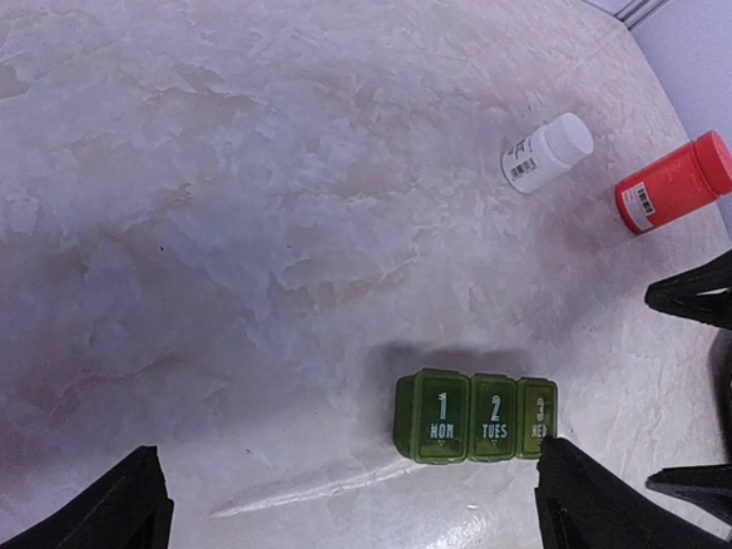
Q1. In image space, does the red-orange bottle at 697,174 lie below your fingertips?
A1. No.

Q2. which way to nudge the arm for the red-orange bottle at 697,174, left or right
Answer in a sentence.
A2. Relative to the gripper, the red-orange bottle at 697,174 is on the right.

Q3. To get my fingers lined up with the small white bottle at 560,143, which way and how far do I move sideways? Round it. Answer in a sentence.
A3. The lateral move that lines the hand up with the small white bottle at 560,143 is 5 inches to the right.

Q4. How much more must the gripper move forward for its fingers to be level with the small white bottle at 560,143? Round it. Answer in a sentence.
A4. Looking down the gripper's axis, the fingertips are behind the small white bottle at 560,143 by 7 inches.

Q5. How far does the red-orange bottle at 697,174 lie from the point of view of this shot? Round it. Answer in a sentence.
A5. The distance from the camera to the red-orange bottle at 697,174 is 10 inches.

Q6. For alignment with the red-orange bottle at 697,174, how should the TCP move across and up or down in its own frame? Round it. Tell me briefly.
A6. It's 11 inches to the right and 1 inch up.

